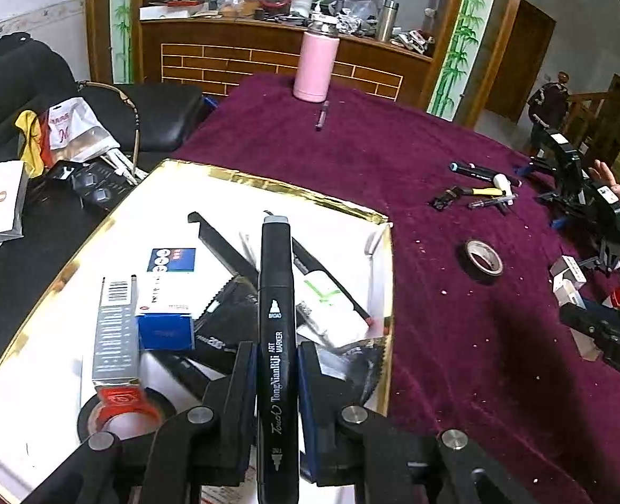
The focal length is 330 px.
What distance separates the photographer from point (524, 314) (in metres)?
0.32

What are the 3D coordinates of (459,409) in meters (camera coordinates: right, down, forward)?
(0.127, 0.127, 0.225)

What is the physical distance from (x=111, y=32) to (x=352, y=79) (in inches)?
45.35

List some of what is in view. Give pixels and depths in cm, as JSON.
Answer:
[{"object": "tray", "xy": [273, 183], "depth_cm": 30.4}]

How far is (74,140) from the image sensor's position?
79.4cm

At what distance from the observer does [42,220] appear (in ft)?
2.19

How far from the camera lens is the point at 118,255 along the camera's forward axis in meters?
0.23

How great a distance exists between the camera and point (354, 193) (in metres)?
0.40

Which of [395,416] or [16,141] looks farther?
[16,141]

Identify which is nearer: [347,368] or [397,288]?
[347,368]

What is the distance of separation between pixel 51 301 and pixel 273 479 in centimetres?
18.7

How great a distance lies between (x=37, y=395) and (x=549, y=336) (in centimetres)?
50.0

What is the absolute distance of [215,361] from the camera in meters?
0.19

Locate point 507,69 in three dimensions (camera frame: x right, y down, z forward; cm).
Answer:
(283.4, -255.5, 341.9)

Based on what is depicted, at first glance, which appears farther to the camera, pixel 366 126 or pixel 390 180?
pixel 366 126

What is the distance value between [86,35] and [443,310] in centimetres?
178.9

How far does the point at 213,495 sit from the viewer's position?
12.0 cm

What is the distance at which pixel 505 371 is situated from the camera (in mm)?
260
